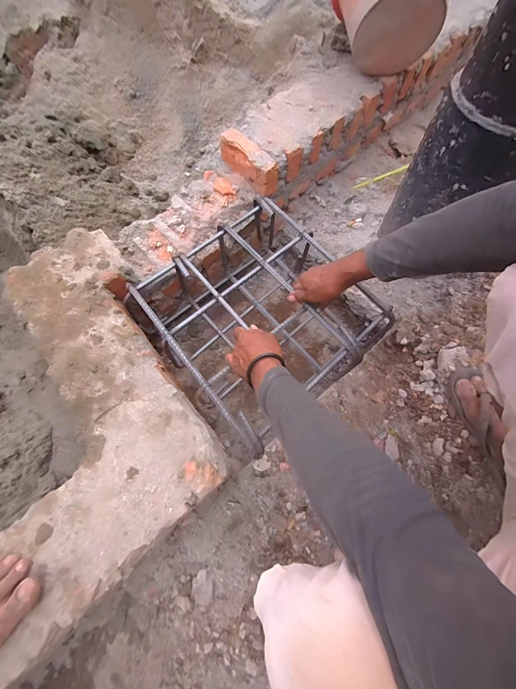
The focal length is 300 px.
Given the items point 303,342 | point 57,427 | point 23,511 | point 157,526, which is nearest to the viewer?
point 157,526

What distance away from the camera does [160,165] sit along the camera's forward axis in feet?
3.10

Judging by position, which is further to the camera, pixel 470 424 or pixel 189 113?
pixel 189 113

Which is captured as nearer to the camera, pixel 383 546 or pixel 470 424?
pixel 383 546

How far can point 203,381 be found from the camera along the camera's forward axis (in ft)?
1.67

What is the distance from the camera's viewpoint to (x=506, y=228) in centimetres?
29.5

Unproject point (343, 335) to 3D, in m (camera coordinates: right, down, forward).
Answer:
(0.155, -0.017, 0.545)

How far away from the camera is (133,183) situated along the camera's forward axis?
0.91m

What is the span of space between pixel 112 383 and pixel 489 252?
0.54m

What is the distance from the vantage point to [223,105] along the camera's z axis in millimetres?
912

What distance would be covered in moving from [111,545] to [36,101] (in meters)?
1.25

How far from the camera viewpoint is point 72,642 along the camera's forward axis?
46.5 cm

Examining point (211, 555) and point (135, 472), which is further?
point (211, 555)

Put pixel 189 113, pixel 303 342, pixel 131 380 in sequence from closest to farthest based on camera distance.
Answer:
1. pixel 131 380
2. pixel 303 342
3. pixel 189 113

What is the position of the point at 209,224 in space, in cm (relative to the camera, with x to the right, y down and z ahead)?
(-11.3, -28.2, 70.7)

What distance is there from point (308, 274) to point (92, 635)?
0.66 meters

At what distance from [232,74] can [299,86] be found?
0.28 metres

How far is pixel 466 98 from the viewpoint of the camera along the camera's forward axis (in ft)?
1.41

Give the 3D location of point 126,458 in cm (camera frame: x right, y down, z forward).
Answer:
(-19.8, 17.0, 45.3)

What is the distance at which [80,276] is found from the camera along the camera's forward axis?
0.56 m

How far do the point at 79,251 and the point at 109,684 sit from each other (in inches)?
27.87

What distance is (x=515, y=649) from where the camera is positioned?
0.15 metres

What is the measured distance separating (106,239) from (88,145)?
51.4 cm
